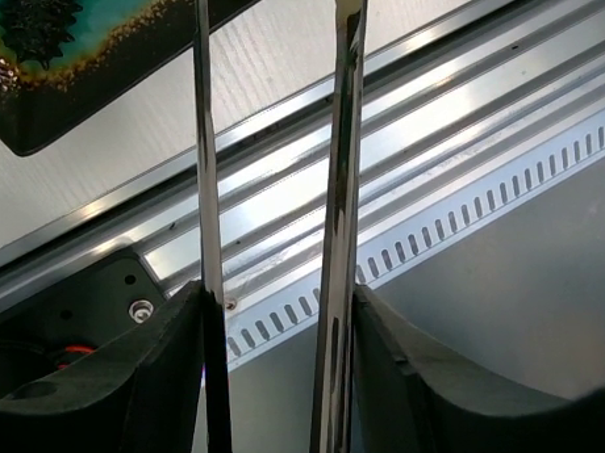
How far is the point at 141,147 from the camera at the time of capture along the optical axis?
26.7 centimetres

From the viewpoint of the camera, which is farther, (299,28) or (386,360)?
(299,28)

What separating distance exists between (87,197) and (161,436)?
0.675 ft

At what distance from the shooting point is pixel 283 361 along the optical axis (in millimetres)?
365

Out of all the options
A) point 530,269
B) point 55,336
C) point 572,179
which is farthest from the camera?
point 530,269

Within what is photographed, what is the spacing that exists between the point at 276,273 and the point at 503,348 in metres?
0.24

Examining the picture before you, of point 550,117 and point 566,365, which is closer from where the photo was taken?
point 550,117

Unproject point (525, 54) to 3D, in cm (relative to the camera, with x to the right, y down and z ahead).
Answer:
(14.3, -11.1, 33.1)

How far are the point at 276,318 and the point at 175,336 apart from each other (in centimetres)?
24.8

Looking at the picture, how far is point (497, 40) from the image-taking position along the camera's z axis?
0.32 meters

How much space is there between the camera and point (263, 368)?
0.36 meters

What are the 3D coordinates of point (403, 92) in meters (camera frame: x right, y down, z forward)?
(0.061, -0.081, 0.311)

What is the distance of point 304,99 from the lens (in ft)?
0.96

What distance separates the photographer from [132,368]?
0.08 m

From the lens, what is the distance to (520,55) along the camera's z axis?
12.99 inches

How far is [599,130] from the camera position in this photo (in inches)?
14.99

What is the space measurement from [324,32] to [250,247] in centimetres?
13.2

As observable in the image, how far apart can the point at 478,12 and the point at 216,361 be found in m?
0.27

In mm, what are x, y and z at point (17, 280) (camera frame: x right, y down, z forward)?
(-155, 29, 274)

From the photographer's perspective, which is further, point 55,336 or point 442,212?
point 442,212

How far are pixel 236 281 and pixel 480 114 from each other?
19.2 centimetres

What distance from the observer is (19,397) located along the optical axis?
0.208ft

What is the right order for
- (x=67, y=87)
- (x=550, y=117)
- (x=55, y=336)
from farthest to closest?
(x=550, y=117), (x=55, y=336), (x=67, y=87)
